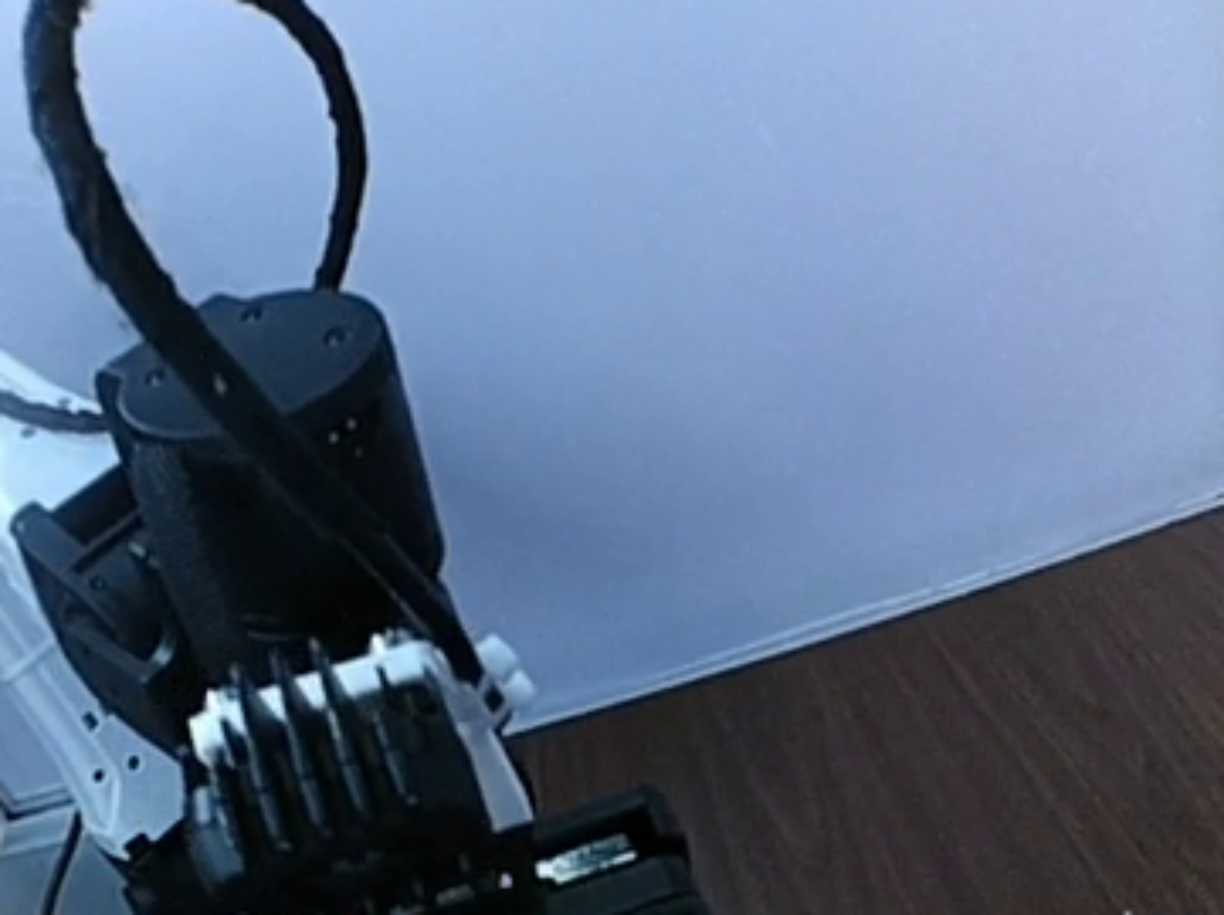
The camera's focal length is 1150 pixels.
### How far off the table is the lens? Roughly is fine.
about 49 centimeters

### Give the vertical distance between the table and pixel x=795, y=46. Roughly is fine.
about 36 centimeters

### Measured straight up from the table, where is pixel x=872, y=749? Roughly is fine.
about 0 centimeters

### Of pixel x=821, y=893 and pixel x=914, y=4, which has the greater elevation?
pixel x=914, y=4

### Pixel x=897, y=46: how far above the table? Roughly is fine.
about 35 centimeters

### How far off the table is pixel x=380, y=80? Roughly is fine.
about 41 centimeters

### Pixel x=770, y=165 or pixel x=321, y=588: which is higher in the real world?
pixel x=321, y=588

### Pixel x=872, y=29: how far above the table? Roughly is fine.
about 36 centimeters

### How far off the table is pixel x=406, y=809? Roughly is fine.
about 40 centimeters

